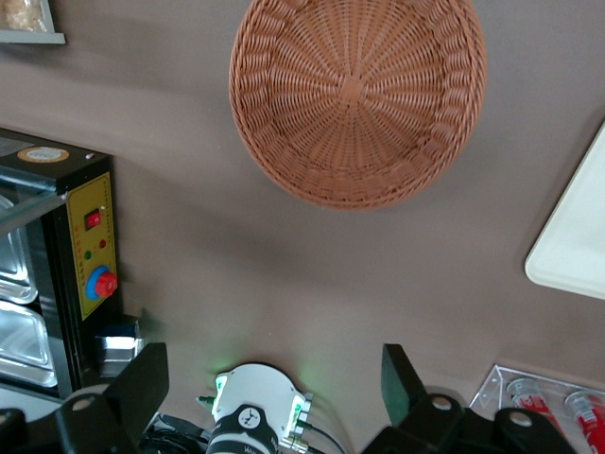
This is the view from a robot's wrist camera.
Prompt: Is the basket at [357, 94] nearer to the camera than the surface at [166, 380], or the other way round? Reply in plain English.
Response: That's the surface at [166, 380].

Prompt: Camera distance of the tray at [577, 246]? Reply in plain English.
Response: Looks like 20.3in.

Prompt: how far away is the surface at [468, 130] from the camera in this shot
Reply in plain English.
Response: 16.5in.

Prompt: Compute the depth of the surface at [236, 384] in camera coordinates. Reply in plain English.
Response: I'd estimate 27.3in.

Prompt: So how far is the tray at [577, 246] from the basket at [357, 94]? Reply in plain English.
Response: Roughly 14.9in in a straight line.

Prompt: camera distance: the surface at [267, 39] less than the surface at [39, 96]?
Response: Yes

